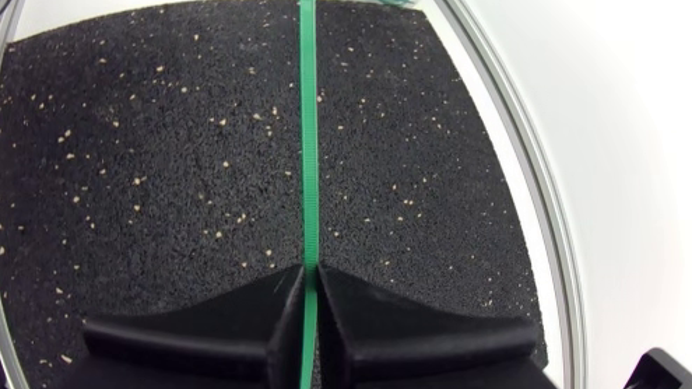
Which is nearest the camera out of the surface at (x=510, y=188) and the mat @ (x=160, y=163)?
mat @ (x=160, y=163)
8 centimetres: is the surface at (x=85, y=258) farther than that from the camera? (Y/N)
Y
